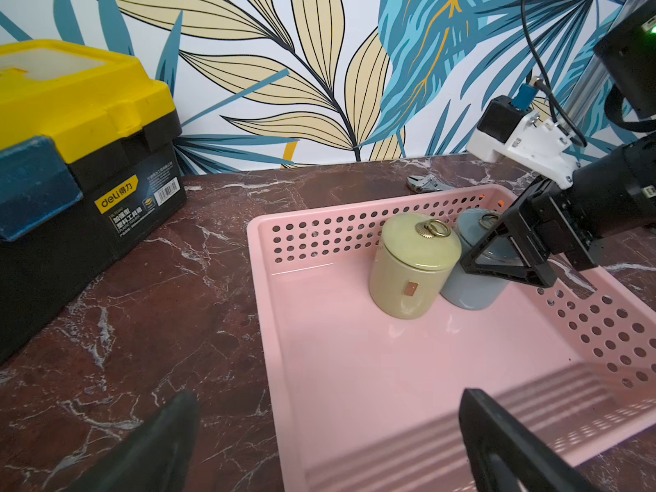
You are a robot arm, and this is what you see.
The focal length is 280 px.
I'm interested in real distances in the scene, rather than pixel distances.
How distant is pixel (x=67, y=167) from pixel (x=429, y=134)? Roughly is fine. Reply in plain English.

I get 604 mm.

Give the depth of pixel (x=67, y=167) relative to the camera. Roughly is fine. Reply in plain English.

Around 244 mm.

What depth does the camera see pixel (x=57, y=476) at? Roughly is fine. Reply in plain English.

I'd say 205 mm.

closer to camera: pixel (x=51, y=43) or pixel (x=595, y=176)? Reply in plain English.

That's pixel (x=595, y=176).

